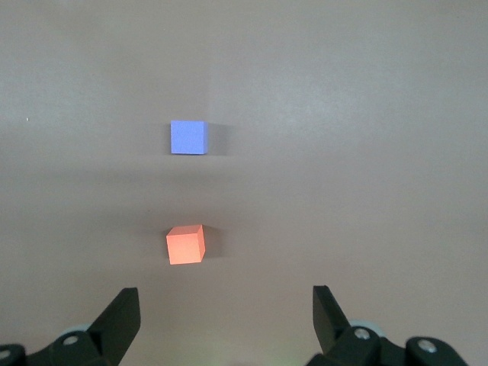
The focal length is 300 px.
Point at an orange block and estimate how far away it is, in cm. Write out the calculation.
Position in the image: (185, 240)
Edges: (184, 226), (187, 263)
Span in pixels = sqrt((187 - 184)**2 + (263 - 226)**2) = 37 px
Actual span ~ 7.7 cm
Distance = focal length * actual span / span in pixels = 300 * 7.7 / 37 = 62.4 cm
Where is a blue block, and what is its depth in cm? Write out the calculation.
Position in the image: (188, 133)
Edges: (171, 137), (207, 137)
Span in pixels = 207 - 171 = 36 px
Actual span ~ 6.7 cm
Distance = focal length * actual span / span in pixels = 300 * 6.7 / 36 = 55.8 cm
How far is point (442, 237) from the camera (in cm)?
62.9
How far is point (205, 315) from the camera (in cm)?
66.9
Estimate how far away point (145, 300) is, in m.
0.665
